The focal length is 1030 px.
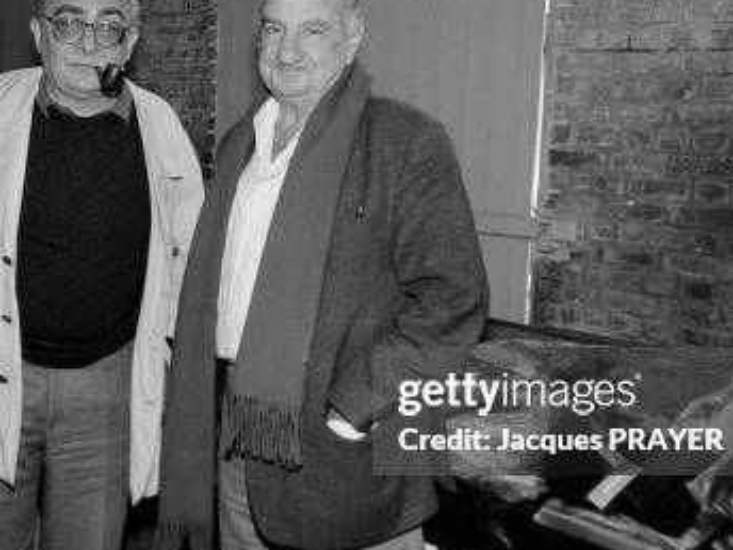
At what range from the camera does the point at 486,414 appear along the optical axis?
8.04ft

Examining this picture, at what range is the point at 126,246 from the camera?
2.29m

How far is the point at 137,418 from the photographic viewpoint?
2.35m

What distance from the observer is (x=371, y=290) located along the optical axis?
1907 millimetres

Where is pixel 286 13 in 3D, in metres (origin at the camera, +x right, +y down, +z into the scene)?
(-0.15, -0.49, 1.94)

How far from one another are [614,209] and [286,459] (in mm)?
2186

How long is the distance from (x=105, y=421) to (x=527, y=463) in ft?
3.10

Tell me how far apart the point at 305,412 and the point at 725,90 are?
7.13 ft

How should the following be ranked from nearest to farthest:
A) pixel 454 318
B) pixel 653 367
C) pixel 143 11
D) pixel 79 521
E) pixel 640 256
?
pixel 454 318, pixel 79 521, pixel 653 367, pixel 640 256, pixel 143 11

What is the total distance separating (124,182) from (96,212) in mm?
98

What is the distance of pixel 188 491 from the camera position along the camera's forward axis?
215 centimetres

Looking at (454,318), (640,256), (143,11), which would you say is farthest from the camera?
(143,11)

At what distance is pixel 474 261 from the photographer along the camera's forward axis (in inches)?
74.6

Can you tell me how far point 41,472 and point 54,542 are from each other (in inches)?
6.5

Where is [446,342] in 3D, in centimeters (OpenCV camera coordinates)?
(14, 12, 188)

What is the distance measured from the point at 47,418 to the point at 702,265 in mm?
2278

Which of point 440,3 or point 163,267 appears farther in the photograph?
point 440,3

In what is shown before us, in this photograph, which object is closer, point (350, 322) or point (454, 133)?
point (350, 322)

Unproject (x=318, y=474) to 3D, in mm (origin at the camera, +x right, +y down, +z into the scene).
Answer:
(-89, 367, 1905)

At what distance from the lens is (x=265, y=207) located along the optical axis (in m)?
2.00

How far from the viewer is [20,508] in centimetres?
228

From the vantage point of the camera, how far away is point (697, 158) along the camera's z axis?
354 centimetres

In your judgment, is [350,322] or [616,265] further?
[616,265]
